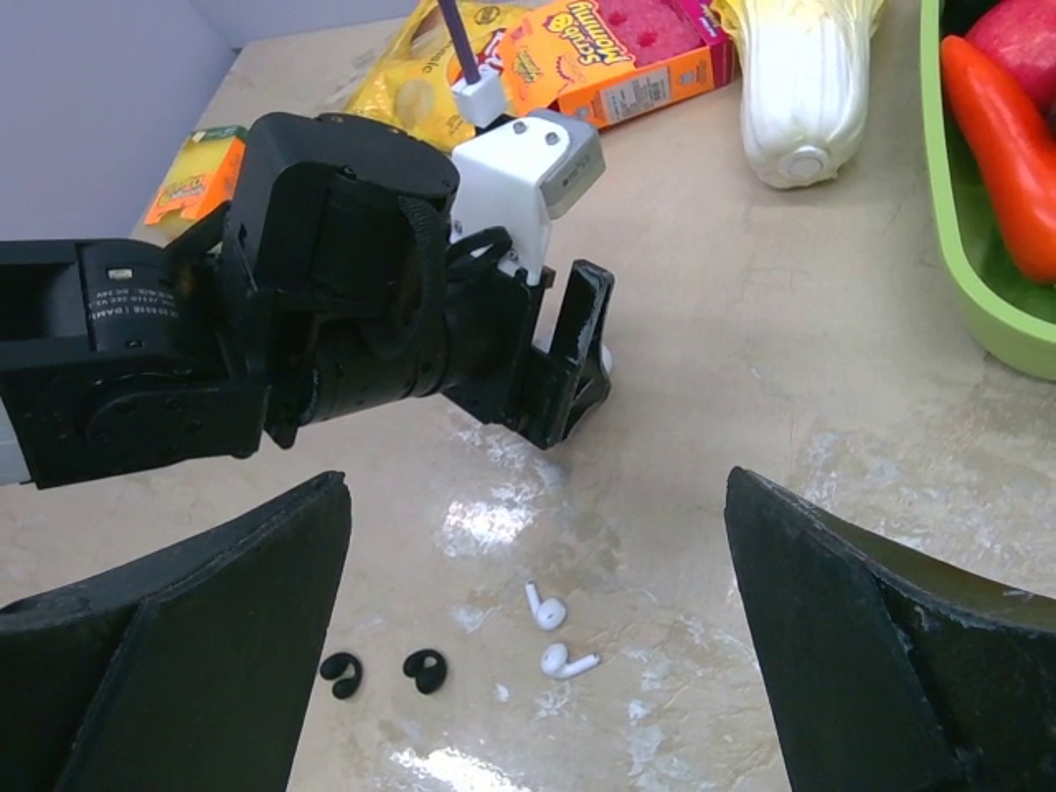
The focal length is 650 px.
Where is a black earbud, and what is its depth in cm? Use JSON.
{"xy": [426, 667], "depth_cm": 37.8}
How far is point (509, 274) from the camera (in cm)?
30.9
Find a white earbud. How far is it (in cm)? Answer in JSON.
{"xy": [555, 664], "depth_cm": 35.4}
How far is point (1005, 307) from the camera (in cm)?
27.8
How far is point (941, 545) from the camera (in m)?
0.319
